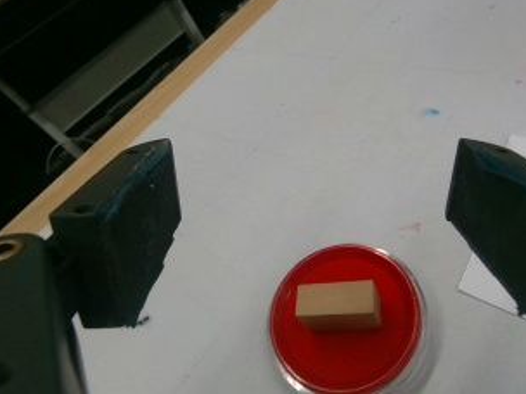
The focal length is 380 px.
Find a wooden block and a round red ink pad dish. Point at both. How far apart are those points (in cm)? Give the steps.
Wooden block: pixel (338, 305), depth ≈ 16.4 cm
Round red ink pad dish: pixel (359, 362), depth ≈ 16.8 cm
Difference across the image ≈ 2.9 cm
Depth difference = 16.8 - 16.4 = 0.4 cm
Total distance = sqrt(difference across the image^2 + depth difference^2) = sqrt(2.9^2 + 0.4^2) = 2.9 cm
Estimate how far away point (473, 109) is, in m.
0.254
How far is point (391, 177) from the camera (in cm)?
24.3
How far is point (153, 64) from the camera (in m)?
1.707
